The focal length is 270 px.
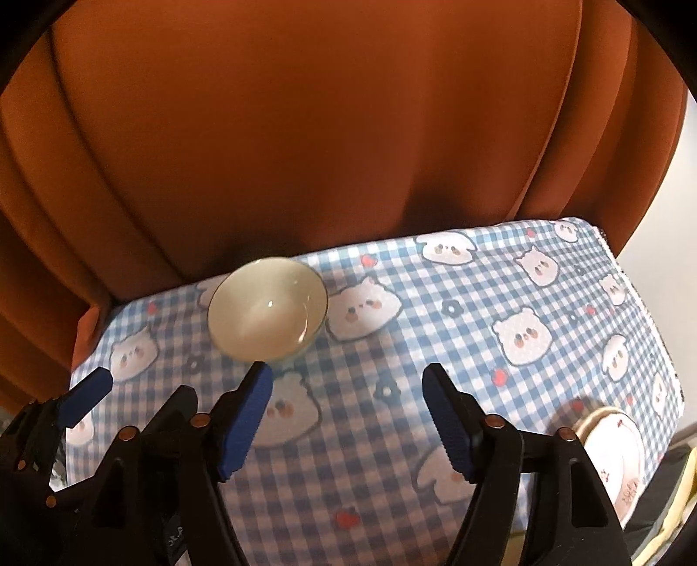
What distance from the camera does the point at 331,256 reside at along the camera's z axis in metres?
0.389

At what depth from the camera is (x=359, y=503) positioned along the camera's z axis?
20.7cm

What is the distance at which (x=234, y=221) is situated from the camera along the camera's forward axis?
0.314 meters

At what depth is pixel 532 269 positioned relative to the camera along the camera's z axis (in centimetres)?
38.7

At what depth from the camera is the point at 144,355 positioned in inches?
11.60

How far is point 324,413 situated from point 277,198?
0.257 metres

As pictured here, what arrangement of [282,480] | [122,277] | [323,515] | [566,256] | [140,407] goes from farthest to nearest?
[566,256], [122,277], [140,407], [282,480], [323,515]

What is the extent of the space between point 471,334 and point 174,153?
0.410 metres

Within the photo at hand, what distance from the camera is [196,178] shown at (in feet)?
0.799

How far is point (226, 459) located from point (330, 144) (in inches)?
11.76

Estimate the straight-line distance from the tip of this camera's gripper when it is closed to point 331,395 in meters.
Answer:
0.163

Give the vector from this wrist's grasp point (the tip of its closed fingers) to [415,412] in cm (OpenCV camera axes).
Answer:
(7.4, 8.5, 13.4)

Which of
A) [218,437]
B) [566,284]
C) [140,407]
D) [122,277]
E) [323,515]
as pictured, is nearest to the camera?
[218,437]

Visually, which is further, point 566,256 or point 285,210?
point 566,256

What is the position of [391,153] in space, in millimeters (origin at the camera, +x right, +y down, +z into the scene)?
(56, -179, 294)

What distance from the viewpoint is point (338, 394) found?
278 millimetres

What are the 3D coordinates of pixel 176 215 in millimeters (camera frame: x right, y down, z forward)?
(-208, -102, 271)

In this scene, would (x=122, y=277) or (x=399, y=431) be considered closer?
(x=399, y=431)

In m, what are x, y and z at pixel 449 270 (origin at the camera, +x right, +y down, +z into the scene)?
(0.156, -0.043, 0.383)

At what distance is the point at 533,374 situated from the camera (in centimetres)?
27.8

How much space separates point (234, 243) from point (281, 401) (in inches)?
8.62

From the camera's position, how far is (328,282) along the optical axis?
1.213ft

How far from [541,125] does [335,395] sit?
0.473m

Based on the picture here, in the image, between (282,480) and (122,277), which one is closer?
(282,480)

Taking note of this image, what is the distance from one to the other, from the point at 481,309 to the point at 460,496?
0.804 feet

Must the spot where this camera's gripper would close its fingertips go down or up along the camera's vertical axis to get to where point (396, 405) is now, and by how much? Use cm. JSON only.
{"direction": "down", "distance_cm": 7.8}

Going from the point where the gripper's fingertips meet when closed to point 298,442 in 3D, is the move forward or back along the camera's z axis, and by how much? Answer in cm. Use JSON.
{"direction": "forward", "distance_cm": 11.6}
